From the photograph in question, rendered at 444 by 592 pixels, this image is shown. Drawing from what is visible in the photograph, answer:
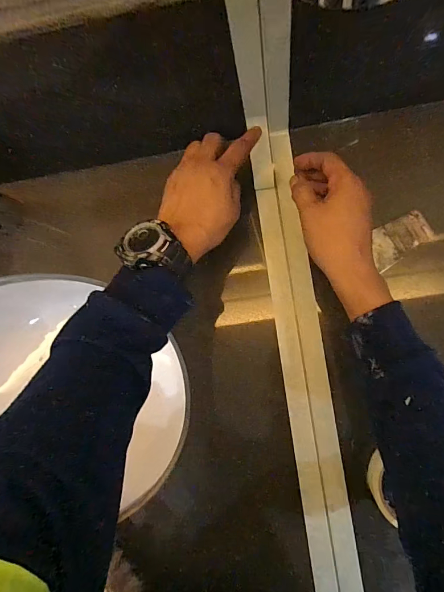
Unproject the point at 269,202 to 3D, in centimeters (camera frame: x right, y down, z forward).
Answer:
(6.1, -11.7, 43.0)

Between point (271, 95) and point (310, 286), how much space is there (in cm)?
21.5

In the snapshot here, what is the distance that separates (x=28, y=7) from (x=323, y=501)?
529 mm

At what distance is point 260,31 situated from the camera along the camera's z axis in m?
0.287

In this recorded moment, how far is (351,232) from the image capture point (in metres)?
0.315

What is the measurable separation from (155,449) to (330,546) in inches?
12.22

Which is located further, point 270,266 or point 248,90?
point 270,266

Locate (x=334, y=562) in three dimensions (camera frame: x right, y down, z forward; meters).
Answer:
(0.126, 0.294, 0.382)

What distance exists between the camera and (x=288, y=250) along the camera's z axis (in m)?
0.424

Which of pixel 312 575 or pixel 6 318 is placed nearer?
pixel 312 575

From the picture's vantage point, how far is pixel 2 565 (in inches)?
7.82

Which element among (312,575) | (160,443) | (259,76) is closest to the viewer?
(259,76)

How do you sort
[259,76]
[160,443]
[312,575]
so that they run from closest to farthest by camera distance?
[259,76] < [312,575] < [160,443]

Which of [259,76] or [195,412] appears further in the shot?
[195,412]

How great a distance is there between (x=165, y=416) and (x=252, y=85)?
50.8 centimetres

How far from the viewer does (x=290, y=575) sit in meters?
0.388

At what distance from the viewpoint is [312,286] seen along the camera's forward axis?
1.362ft

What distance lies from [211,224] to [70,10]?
19.5cm

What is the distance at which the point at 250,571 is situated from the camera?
1.264 ft

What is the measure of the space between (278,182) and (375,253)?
0.484ft

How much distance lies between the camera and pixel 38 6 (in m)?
0.264

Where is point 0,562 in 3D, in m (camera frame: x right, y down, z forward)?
(-0.117, 0.142, 0.198)

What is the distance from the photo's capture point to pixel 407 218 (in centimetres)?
39.6
